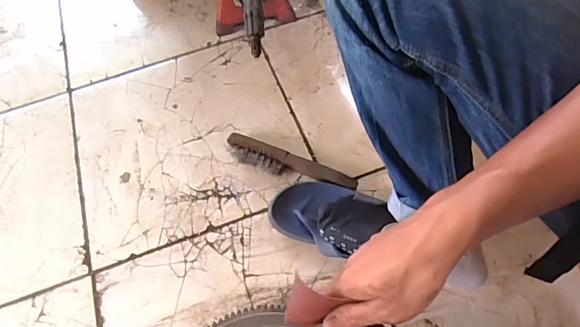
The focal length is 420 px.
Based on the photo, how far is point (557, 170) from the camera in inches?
11.78

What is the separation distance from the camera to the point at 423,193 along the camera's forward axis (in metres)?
0.47

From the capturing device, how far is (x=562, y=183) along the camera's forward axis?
0.30 meters

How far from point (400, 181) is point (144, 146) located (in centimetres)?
50.0

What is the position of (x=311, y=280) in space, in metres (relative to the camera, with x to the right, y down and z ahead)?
(0.032, 0.175, 0.638)

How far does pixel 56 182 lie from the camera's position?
74.4 centimetres

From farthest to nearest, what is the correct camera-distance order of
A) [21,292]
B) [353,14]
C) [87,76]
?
[87,76] → [21,292] → [353,14]

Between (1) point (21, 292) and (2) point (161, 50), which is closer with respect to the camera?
(1) point (21, 292)

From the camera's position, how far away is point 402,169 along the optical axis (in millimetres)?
463

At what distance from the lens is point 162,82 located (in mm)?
848

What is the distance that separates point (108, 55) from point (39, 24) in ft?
0.65

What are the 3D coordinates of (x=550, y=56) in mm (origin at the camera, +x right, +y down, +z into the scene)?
(210, -87, 342)

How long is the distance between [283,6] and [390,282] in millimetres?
717

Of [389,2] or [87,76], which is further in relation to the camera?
[87,76]

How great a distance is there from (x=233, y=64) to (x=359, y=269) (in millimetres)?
631

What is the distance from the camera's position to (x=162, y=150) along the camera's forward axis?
77.2 cm

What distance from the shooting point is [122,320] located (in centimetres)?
62.8

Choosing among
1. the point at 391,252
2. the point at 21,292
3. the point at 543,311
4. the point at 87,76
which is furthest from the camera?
the point at 87,76

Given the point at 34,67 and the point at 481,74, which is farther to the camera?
the point at 34,67

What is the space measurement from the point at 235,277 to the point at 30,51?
67.7 cm

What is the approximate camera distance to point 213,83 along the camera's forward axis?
2.775 feet

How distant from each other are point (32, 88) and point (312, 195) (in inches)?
24.37

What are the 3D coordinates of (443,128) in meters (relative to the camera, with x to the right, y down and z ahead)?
(0.151, -0.035, 0.416)
